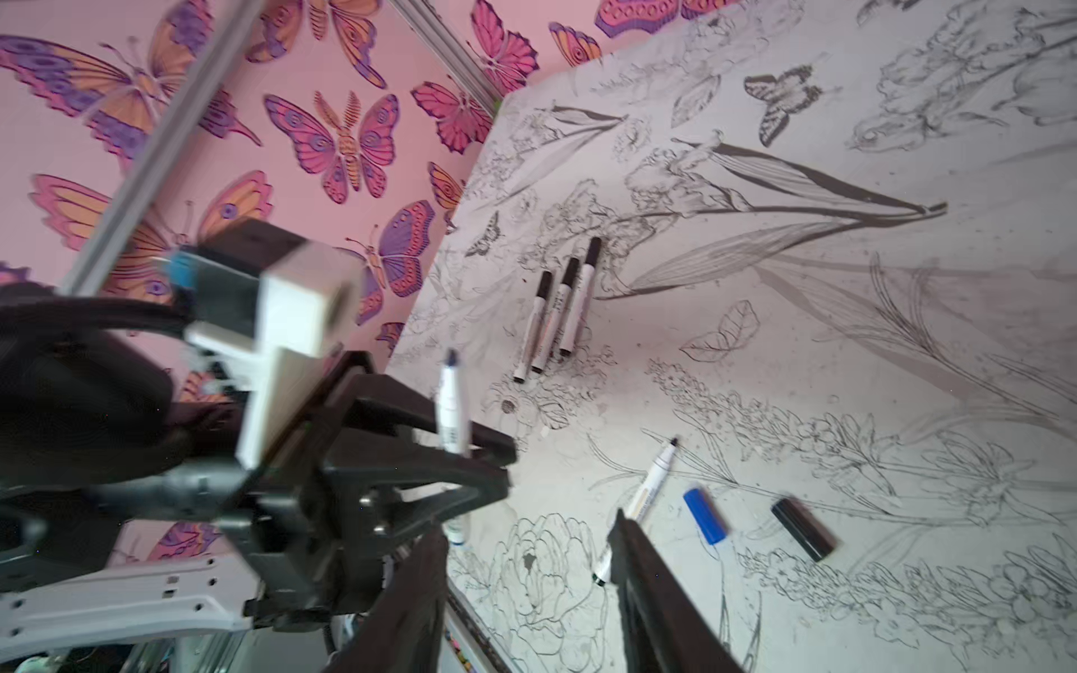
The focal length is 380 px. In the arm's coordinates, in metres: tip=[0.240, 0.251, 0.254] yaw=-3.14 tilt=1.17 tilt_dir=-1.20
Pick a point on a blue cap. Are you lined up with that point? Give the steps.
Blue cap: pixel (697, 501)
Spot straight below the gripper: (761, 568)
Error right in the image ≈ -0.029 m
Error up in the image ≈ 0.041 m
Image right, in the arm's axes = (cos(yaw), sin(yaw)) = (cos(-3.14), sin(-3.14)) = (-1.000, -0.002)
Image up, in the arm's axes = (-sin(yaw), cos(yaw)) = (0.002, -1.000)
Move = error right × image right + error up × image up = -0.029 × (-1.000, -0.002) + 0.041 × (0.002, -1.000) = (0.029, -0.041) m
Goal = tip + move = (0.240, 0.251) + (0.029, -0.041) = (0.269, 0.210) m
Distance to move = √(0.029² + (-0.041)²) = 0.050 m
Lined up (within 0.02 m)? 0.050 ≥ 0.02, so no
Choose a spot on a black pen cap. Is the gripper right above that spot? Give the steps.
Black pen cap: pixel (596, 241)
Spot straight below the gripper: (761, 568)
Error right in the image ≈ -0.076 m
Error up in the image ≈ 0.310 m
Image right, in the arm's axes = (cos(yaw), sin(yaw)) = (cos(-3.14), sin(-3.14)) = (-1.000, -0.002)
Image up, in the arm's axes = (-sin(yaw), cos(yaw)) = (0.002, -1.000)
Move = error right × image right + error up × image up = -0.076 × (-1.000, -0.002) + 0.310 × (0.002, -1.000) = (0.077, -0.310) m
Goal = tip + move = (0.240, 0.251) + (0.077, -0.310) = (0.317, -0.059) m
Distance to move = √(0.077² + (-0.310)²) = 0.319 m
Lined up (within 0.02 m)? 0.319 ≥ 0.02, so no
